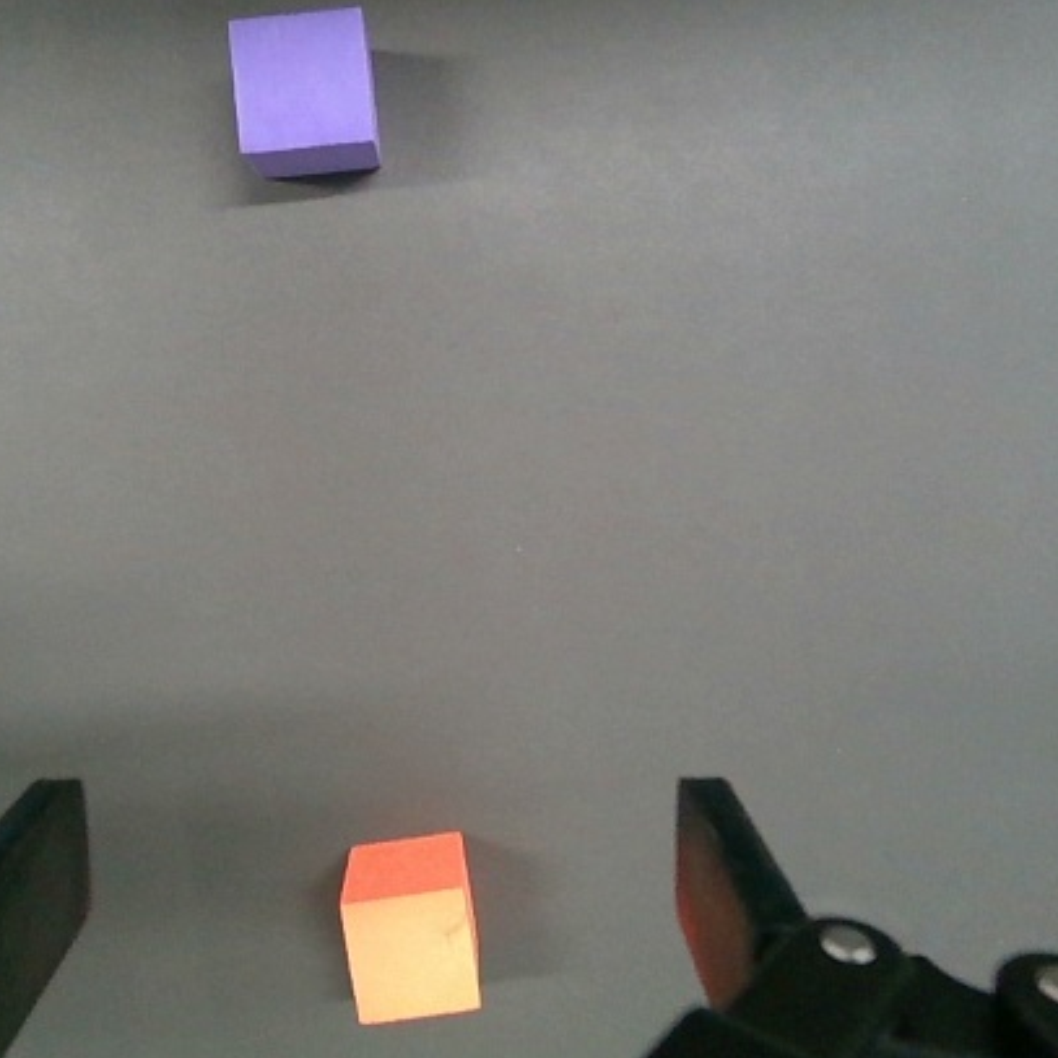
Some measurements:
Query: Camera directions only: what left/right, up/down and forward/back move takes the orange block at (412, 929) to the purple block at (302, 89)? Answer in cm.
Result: left by 4.8, up by 39.3 and back by 4.2
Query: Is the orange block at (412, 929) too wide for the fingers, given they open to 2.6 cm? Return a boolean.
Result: True
